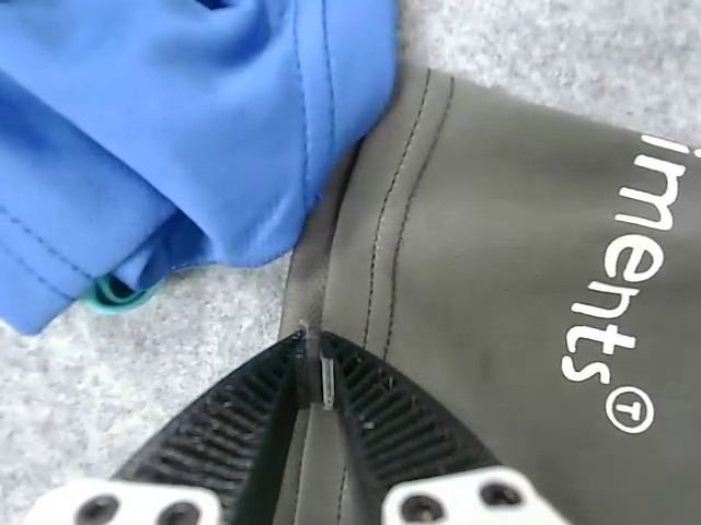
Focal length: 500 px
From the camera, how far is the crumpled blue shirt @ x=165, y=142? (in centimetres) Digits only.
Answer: 9.4
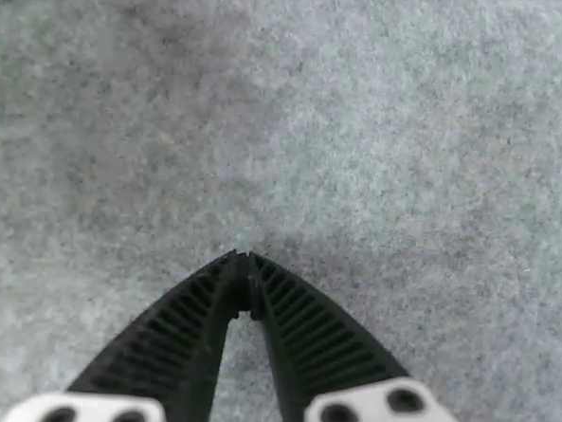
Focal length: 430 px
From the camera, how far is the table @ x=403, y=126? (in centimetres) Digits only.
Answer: 14.4
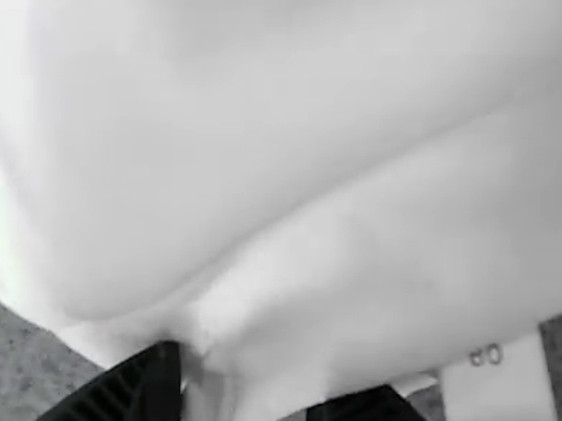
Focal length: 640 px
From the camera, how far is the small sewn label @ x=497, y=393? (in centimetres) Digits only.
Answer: 12.2
